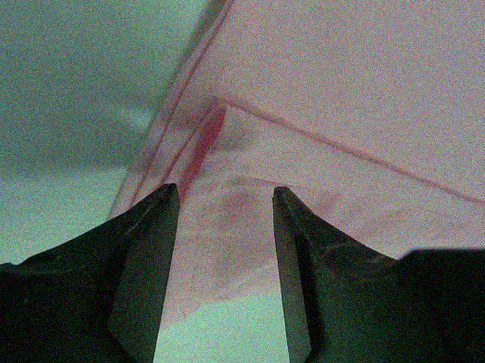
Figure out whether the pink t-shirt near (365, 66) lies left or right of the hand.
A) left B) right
B
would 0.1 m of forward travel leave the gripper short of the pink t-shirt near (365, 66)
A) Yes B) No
B
